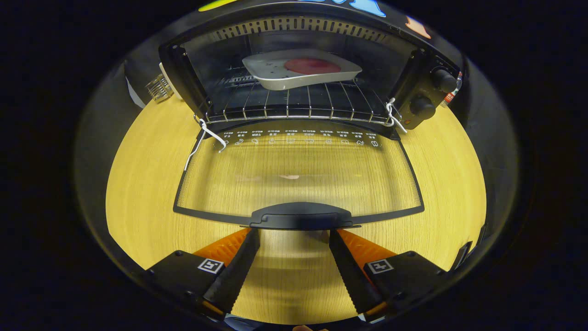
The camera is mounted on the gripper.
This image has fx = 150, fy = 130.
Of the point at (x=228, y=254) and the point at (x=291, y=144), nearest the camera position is the point at (x=228, y=254).
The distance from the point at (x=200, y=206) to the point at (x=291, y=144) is 14.5 cm.
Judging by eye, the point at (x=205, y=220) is 13.5 cm from the camera.
